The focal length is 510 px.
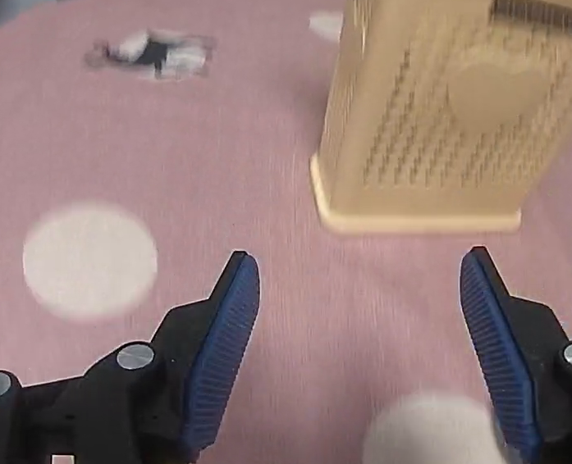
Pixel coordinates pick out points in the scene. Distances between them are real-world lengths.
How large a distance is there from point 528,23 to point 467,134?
0.218 feet

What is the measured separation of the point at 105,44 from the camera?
1.243ft

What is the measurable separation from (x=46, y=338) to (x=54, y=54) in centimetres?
25.0

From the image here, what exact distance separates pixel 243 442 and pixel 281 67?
0.297 metres

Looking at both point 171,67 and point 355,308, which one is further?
point 171,67

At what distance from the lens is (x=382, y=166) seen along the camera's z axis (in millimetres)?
251

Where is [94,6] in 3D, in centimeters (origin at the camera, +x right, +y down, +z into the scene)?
(-19.0, -20.4, 42.2)

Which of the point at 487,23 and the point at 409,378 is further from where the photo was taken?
the point at 409,378

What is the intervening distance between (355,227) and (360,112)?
76 mm

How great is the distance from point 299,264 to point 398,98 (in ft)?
0.325

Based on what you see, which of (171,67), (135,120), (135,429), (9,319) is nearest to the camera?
(135,429)

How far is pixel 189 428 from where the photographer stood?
77mm

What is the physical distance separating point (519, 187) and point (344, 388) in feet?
0.516

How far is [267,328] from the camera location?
0.233m

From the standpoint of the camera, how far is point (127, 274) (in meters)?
0.240

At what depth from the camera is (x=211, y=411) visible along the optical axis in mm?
89

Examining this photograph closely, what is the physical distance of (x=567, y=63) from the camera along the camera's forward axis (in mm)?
206

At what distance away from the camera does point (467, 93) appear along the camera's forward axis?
215mm

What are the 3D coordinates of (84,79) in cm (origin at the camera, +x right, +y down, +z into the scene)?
(-15.3, -10.5, 34.2)

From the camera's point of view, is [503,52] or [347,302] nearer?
[503,52]

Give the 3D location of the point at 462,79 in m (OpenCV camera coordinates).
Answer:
(0.079, -0.067, 0.208)

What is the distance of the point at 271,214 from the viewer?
28.3 cm

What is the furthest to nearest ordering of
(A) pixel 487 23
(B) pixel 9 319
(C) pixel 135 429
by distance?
(B) pixel 9 319, (A) pixel 487 23, (C) pixel 135 429
